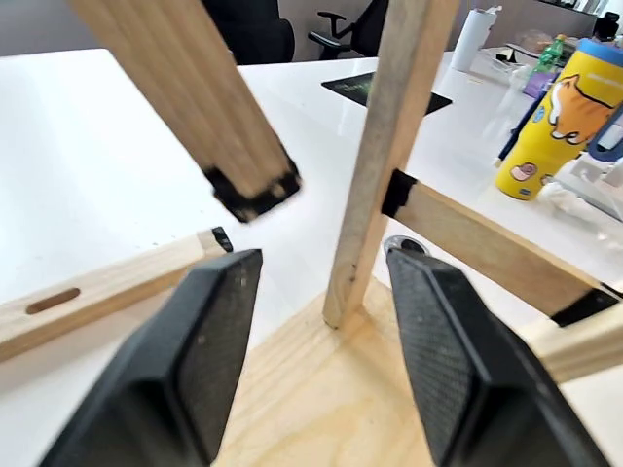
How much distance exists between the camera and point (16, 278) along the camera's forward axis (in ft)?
0.78

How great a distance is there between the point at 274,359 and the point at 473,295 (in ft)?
0.53

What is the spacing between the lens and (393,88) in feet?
0.46

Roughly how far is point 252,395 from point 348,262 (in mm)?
103

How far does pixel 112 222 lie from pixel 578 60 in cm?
57.5

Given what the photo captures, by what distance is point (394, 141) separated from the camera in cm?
15.0

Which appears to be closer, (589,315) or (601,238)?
(589,315)

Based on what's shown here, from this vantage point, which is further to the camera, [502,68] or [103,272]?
[502,68]

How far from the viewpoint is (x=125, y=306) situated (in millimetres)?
236

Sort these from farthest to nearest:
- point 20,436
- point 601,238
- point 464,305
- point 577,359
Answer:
point 601,238
point 20,436
point 577,359
point 464,305

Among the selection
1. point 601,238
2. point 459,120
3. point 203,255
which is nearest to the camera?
point 203,255

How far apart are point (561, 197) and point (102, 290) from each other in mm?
639

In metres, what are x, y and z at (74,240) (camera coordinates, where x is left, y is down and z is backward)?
(0.224, -0.007, -0.274)

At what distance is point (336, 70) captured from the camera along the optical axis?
0.81 meters

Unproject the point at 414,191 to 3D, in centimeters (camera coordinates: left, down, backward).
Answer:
(-5.3, -3.1, -16.3)

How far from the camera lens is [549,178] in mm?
448

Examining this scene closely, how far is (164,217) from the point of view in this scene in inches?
12.33

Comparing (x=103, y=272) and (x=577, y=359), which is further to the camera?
(x=103, y=272)

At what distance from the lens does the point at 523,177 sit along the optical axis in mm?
455

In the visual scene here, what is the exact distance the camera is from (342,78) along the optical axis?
2.526 ft

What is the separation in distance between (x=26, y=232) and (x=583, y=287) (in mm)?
412

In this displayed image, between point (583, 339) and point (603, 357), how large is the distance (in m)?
0.01

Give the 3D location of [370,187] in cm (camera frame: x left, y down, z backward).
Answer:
(-3.0, -3.4, -16.5)
